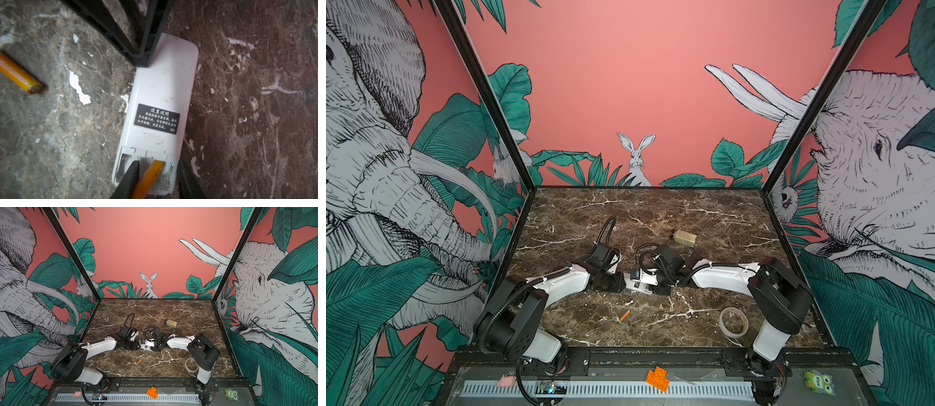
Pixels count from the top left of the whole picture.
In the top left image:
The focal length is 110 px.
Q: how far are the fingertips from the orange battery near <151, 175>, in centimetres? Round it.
1 centimeter

